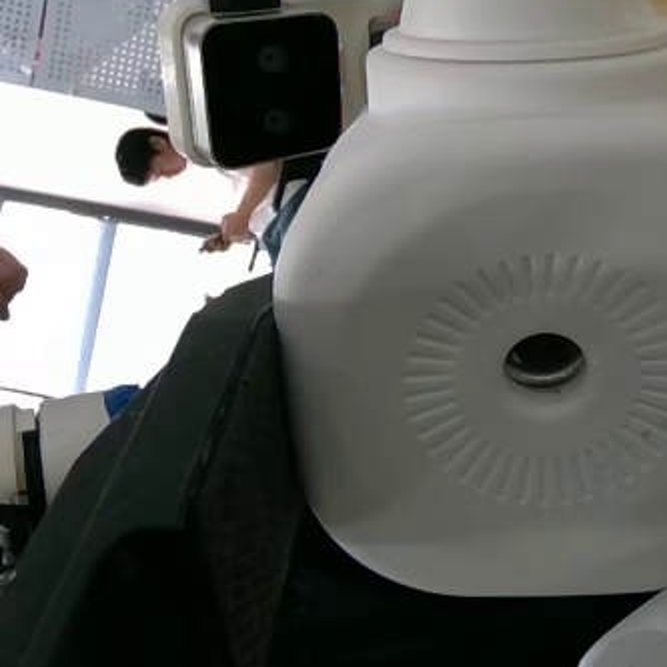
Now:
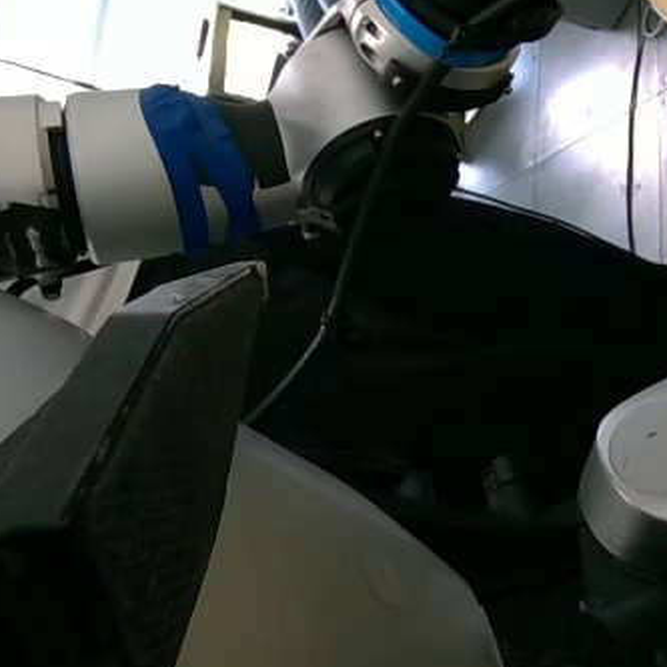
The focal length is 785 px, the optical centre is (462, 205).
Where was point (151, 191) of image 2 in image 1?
hidden
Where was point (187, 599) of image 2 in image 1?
on the gripper
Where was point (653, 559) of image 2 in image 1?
out of view
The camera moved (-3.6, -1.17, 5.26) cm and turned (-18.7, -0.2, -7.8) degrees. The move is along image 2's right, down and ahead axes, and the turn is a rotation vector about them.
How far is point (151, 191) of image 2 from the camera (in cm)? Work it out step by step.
Same point in image 1: hidden, so can't triangulate
Depth by eye ≈ 27.7 cm
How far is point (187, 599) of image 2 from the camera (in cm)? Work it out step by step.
Same point in image 1: it moves with the camera, so can't triangulate
Depth by eye ≈ 7.8 cm
